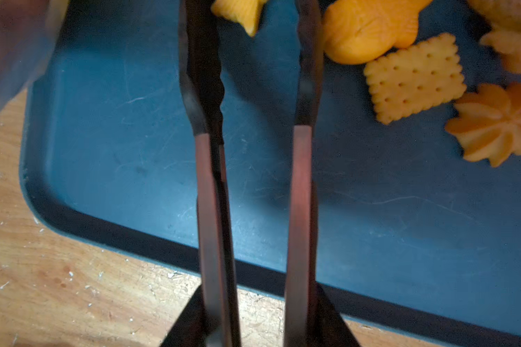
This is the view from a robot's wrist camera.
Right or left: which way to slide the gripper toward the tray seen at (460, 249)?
right

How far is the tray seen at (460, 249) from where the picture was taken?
0.141 m

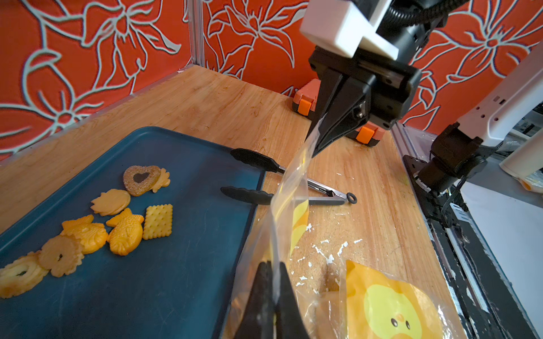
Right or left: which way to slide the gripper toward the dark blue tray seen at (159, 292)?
left

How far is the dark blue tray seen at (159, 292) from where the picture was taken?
0.216 m

